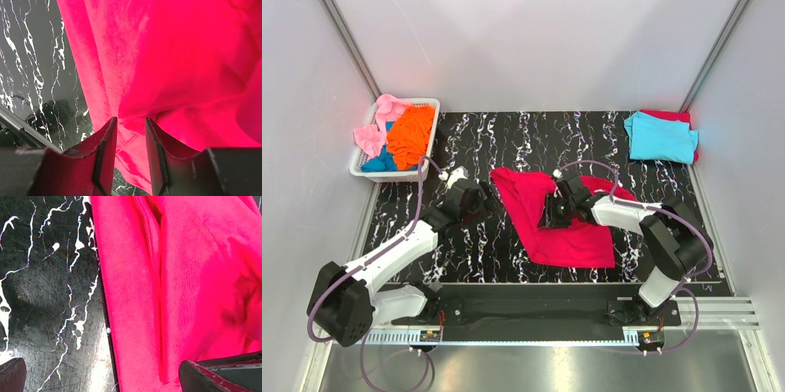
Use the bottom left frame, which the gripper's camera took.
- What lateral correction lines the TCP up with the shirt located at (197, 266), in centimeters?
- Around 9.3 cm to the right.
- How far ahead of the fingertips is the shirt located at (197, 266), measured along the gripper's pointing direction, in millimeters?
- 149 mm.
